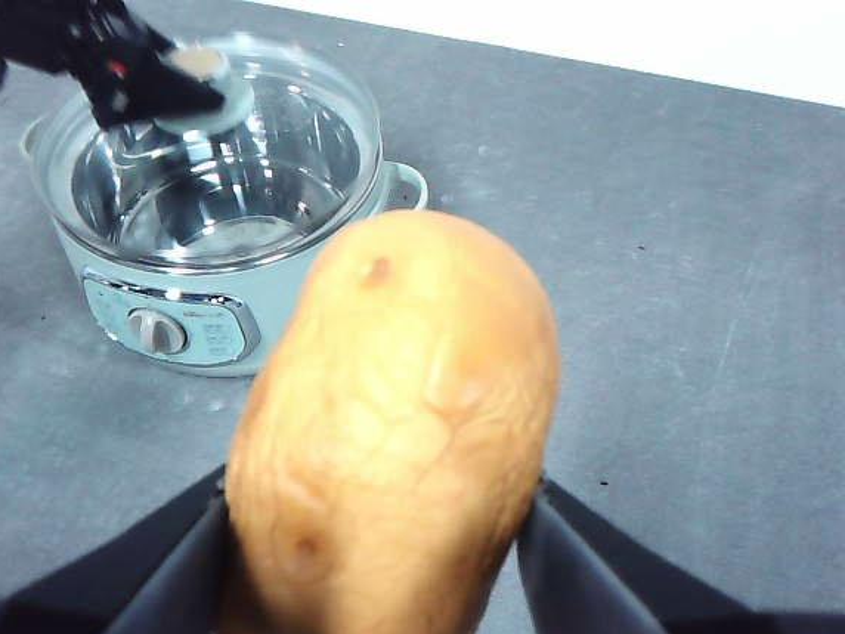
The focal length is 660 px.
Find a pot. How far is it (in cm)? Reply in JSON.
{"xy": [203, 222], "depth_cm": 58.3}
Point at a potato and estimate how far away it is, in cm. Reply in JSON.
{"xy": [387, 451], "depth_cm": 9.4}
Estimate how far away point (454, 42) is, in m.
0.799
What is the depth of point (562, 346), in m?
0.545
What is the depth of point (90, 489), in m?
0.466
